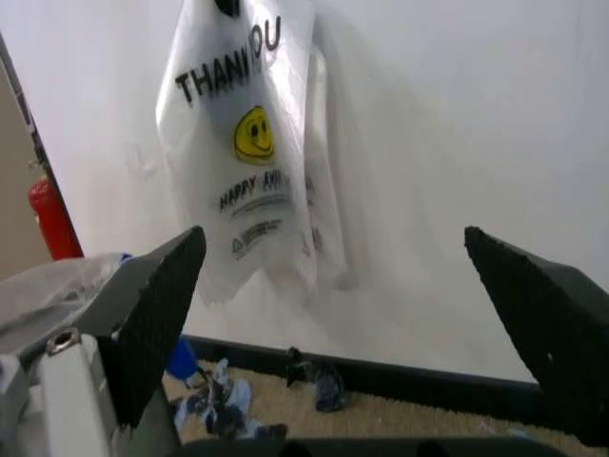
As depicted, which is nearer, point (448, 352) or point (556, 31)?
point (556, 31)

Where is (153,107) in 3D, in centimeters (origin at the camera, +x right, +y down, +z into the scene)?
(-29.6, -18.7, 60.5)

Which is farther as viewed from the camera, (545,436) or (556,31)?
(545,436)

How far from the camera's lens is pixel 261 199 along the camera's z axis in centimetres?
52.7

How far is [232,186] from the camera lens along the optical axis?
521mm

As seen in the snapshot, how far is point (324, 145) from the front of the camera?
0.369m

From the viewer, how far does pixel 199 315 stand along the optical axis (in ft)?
2.401

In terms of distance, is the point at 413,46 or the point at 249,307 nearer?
the point at 413,46

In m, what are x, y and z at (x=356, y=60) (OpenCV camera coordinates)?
(0.069, -0.169, 0.401)

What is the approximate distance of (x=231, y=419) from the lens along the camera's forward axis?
58.1 centimetres

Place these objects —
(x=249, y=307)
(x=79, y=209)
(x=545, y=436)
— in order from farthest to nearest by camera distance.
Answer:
(x=79, y=209)
(x=249, y=307)
(x=545, y=436)

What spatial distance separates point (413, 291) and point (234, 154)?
1.070 ft

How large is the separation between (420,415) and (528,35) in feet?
1.335

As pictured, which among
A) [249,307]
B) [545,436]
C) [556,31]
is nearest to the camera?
[556,31]

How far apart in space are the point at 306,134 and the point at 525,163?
250 millimetres

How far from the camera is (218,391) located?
64.8 centimetres

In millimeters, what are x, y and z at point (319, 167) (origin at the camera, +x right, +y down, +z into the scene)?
(19, -60, 370)

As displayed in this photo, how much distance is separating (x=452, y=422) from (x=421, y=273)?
17.6 centimetres

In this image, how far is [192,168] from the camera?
0.478 metres

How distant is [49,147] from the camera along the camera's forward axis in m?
0.864

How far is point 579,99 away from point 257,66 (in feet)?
1.173

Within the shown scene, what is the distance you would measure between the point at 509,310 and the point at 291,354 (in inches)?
21.10

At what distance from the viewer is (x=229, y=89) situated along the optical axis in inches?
19.03
